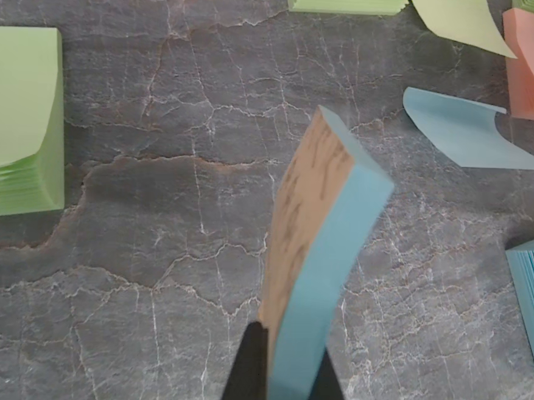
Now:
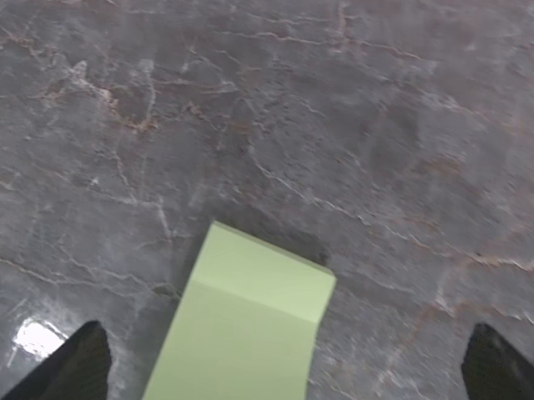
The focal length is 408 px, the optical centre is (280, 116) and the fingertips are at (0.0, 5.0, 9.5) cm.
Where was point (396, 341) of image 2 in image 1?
[147, 72]
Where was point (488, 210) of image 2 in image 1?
out of view
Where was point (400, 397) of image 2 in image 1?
[167, 110]
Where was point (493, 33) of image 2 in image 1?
out of view
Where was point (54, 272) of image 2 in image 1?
out of view
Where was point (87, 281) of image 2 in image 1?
out of view
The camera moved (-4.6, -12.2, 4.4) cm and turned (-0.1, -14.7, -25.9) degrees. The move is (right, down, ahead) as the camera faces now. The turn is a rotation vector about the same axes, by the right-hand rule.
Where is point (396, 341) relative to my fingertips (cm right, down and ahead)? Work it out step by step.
Match in image 1: (147, 72)
Lens distortion: small
Without the rotation = (147, 72) rotated by (0.1, 14.7, 25.9) degrees = (284, 44)
Parallax in y = 44 - 341 = -297 px
Pixels from centre = 44 - 116 = -72 px
Depth = (focal length * move down - pixels from centre * move ahead) / parallax = (408 * (-12.2) - (-72) * 4.4) / (-297) = (-4977.6 - (-316.8)) / (-297) = -4660.8 / (-297) = 15.7 cm
Right of the camera ≈ 4.5 cm
Down from the camera ≈ 8.1 cm
From the fingertips = (right, down, depth) - fingertips = (4.5, 8.1, 15.7) - (0.0, 5.0, 9.5) = (4.5, 3.1, 6.2) cm
Would the fingertips close on that exact spot? no
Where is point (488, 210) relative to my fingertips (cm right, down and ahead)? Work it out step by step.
Match in image 1: out of view, so can't triangulate
Depth ≈ 17.9 cm
Right of the camera ≈ 9.1 cm
Down from the camera ≈ 3.9 cm
From the fingertips = (right, down, depth) - fingertips = (9.1, 3.9, 17.9) - (0.0, 5.0, 9.5) = (9.1, -1.1, 8.4) cm
Would the fingertips close on that exact spot? no
